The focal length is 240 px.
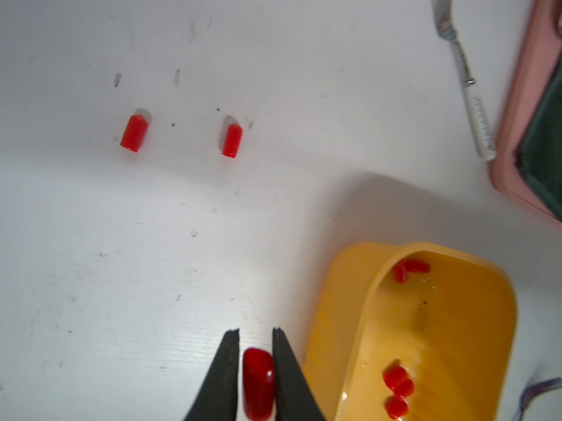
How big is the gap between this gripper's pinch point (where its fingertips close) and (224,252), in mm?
100

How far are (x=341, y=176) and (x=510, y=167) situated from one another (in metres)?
0.229

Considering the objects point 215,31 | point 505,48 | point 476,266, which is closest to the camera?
point 215,31

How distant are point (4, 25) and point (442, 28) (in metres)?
0.366

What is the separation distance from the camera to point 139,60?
15.5 centimetres

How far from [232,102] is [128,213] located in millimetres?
111

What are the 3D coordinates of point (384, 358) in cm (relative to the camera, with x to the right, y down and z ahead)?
(10.3, 14.1, 25.7)

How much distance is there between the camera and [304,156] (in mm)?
209

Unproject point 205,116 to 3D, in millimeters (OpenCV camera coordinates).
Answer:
(-59, -68, 175)

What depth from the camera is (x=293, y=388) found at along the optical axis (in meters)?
0.067

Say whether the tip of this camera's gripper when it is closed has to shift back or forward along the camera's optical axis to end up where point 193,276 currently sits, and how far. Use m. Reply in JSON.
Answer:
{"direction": "forward", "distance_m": 0.084}

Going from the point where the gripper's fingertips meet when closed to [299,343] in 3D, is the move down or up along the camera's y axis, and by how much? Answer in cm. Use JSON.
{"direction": "down", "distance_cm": 6.5}

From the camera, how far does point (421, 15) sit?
25.0 centimetres

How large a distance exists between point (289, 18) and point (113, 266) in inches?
9.07

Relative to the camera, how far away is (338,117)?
220mm

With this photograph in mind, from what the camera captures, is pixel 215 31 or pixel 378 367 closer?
pixel 215 31

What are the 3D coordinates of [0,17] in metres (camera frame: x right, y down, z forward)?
(-0.173, -0.112, 0.125)

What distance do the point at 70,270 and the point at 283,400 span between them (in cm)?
16.8

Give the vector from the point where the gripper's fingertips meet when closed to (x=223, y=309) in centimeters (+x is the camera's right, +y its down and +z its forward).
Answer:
(-3.7, 2.7, 9.5)

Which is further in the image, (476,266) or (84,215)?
(476,266)

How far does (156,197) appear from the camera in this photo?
0.165 metres

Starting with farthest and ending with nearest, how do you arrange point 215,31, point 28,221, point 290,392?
point 215,31
point 28,221
point 290,392

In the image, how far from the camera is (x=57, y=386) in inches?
5.89

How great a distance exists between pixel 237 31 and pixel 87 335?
9.47 inches

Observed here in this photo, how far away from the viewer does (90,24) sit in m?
0.143

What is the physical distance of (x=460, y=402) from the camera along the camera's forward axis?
9.68 inches

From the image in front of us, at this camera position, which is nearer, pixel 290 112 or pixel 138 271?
pixel 138 271
